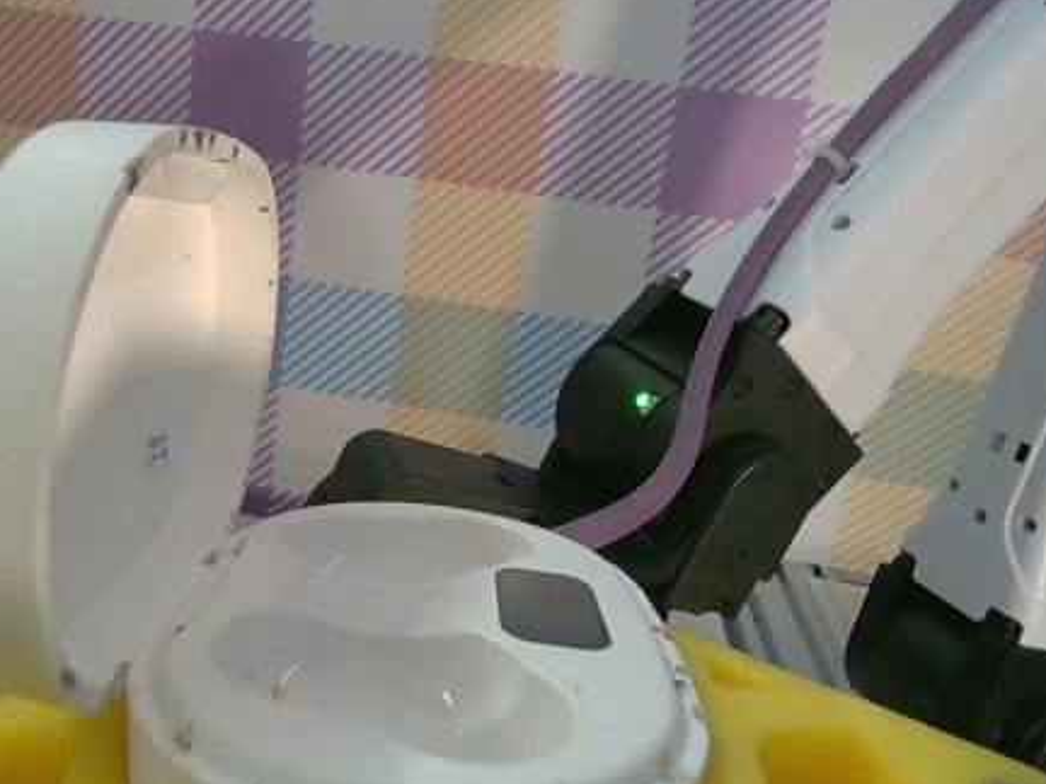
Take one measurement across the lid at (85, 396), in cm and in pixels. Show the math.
Real span ≈ 3.9 cm
Endpoints: (29, 696), (136, 127)
Span in the image = √((136 - 29)² + (696 - 127)²) = 579 px
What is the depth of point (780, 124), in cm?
65.8
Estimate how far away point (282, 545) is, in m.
0.083
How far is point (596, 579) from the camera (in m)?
0.082
